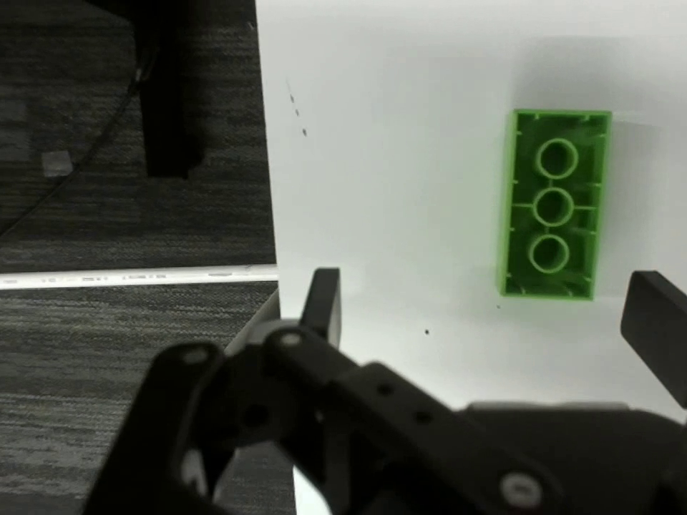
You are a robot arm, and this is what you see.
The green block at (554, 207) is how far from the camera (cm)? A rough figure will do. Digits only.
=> 18
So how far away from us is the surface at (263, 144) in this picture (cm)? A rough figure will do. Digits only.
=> 103
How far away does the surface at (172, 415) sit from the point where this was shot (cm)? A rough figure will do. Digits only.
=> 9
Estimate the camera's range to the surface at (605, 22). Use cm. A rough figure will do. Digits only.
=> 18
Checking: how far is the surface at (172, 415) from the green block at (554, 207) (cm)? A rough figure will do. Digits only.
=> 14
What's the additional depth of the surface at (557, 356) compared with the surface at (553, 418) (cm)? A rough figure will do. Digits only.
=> 12
